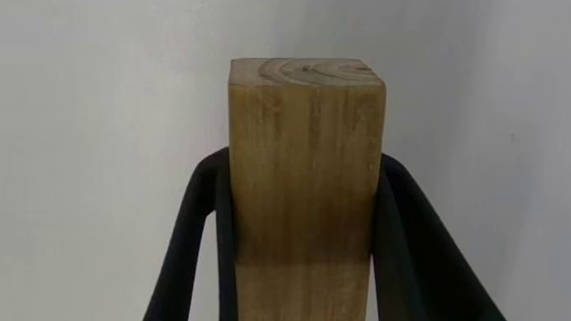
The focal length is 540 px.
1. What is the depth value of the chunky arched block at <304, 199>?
10.7 cm
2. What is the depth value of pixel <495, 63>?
18.0 cm
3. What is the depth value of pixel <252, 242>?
11.0 cm
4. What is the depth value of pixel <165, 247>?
19.3 cm
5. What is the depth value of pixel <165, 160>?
18.4 cm
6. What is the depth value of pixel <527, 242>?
19.9 cm
